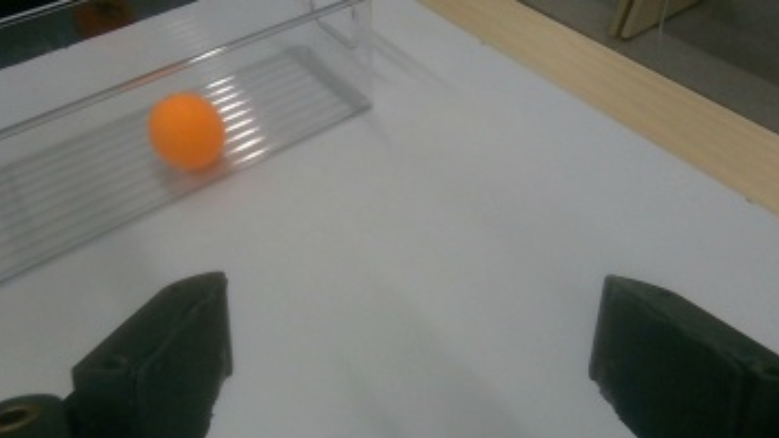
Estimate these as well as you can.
Which half of the photo could you skip when looking for the box near 27,178, right or left?
right
If I flick the box near 27,178 sideways toward whichever left-or-right border of the image is farthest, does it go right or left?
right
